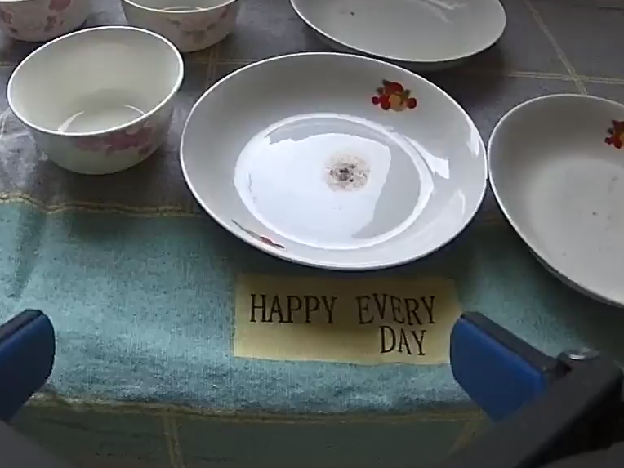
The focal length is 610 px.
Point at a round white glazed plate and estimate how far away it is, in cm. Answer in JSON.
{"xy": [326, 159], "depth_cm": 37.2}
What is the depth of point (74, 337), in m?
0.28
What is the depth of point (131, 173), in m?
0.37
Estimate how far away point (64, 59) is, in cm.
38.5
